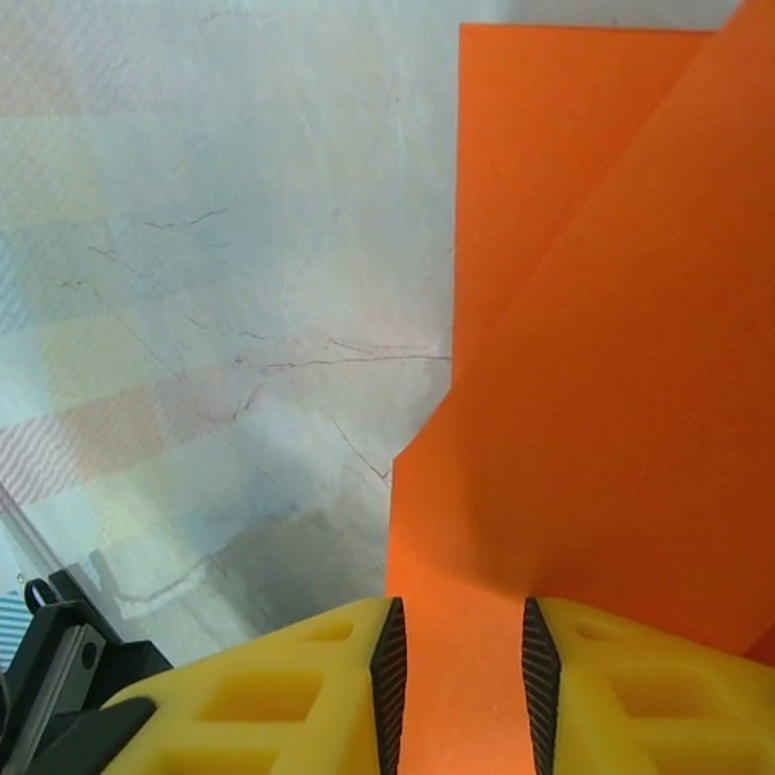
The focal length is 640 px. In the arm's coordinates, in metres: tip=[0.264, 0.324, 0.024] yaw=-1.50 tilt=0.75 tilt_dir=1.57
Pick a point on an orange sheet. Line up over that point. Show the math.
Orange sheet: at (754, 343)
Spot straight below the gripper: (486, 611)
Gap right in the picture: about 0.031 m
Gap up in the picture: about 0.049 m
Picture right, in the arm's axes = (cos(yaw), sin(yaw)) = (cos(-1.50), sin(-1.50)) = (0.071, -0.997)
Picture up, in the arm's axes = (-sin(yaw), cos(yaw)) = (0.997, 0.071)
Move = gap right * picture right + gap up * picture up = 0.031 * (0.071, -0.997) + 0.049 * (0.997, 0.071) = (0.051, -0.027) m
Target = tip + move = (0.264, 0.324) + (0.051, -0.027) = (0.315, 0.297) m
Distance to move = sqrt(0.051^2 + (-0.027)^2) = 0.058 m
Lined up to begin with (within 0.02 m)? 0.058 >= 0.02, so no
